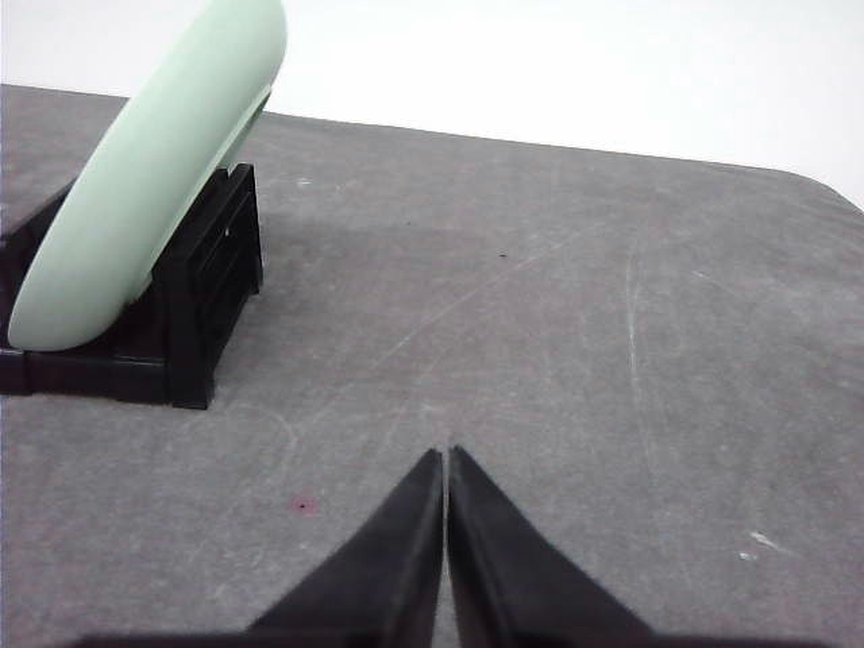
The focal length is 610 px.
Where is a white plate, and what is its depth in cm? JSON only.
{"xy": [193, 114], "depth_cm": 21.0}
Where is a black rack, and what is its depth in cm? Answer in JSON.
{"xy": [159, 351], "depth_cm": 27.9}
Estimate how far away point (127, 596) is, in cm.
21.0
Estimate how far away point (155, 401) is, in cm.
28.7
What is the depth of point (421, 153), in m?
0.629
